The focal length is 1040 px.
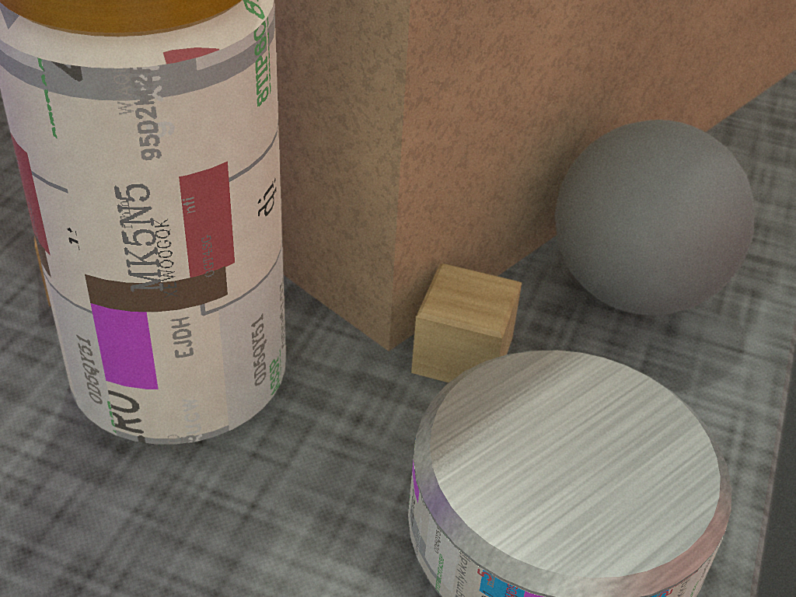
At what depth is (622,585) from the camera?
0.822 ft

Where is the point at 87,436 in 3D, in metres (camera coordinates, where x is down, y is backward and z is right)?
(0.042, -0.319, -0.095)

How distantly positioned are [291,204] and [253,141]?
93 mm

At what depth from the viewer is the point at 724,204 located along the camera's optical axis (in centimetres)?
33.1

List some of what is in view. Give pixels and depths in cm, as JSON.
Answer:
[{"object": "cube", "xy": [463, 322], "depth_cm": 32.5}]

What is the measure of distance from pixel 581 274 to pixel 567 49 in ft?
0.244

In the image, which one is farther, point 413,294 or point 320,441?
point 413,294

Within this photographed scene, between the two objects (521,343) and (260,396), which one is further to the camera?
(521,343)

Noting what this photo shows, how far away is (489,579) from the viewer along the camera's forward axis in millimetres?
257

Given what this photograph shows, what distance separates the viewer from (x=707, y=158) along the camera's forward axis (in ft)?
1.094

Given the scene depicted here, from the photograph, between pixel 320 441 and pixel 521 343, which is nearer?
pixel 320 441

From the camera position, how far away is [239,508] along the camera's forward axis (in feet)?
0.991

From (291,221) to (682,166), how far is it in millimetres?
130

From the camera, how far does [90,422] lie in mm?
323

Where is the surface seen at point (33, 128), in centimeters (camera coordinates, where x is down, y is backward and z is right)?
(-4.0, -24.4, -8.5)

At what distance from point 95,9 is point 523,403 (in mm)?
151

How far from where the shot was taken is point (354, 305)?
1.164 ft

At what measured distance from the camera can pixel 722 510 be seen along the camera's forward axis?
269 mm
